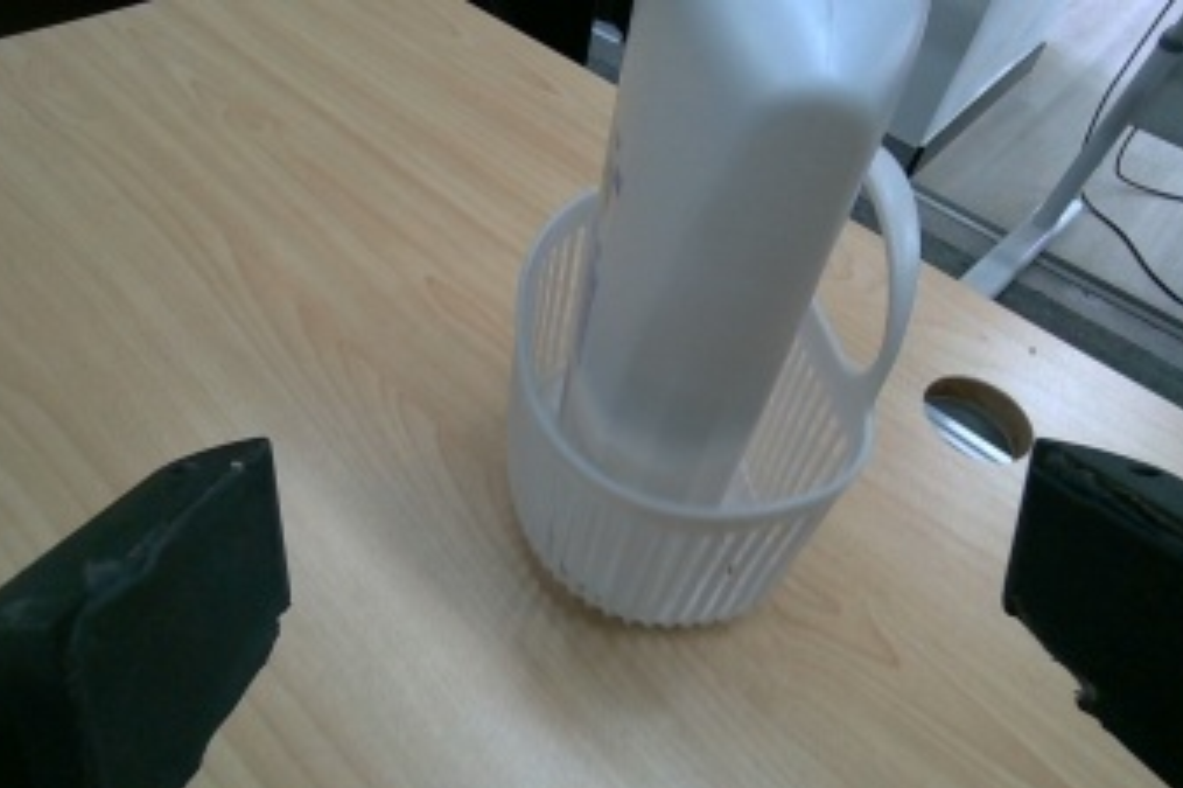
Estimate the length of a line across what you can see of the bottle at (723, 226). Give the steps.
Actual size ≈ 5.2 cm
Edge pixels: (603, 186), (825, 260)
Size in the image = √((825 − 603)² + (260 − 186)²) = 234 px
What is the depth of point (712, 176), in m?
0.15
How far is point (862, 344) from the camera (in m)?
0.36
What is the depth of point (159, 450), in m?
0.28
